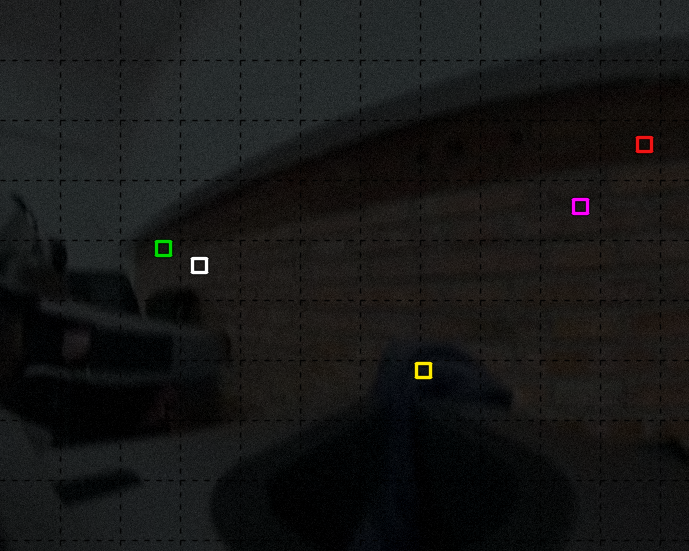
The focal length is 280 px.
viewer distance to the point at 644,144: 276 millimeters.
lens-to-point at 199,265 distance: 1213 millimeters.
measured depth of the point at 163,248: 1578 millimeters.
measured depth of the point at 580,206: 356 millimeters.
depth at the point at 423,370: 109 millimeters.
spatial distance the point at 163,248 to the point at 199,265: 573 millimeters.
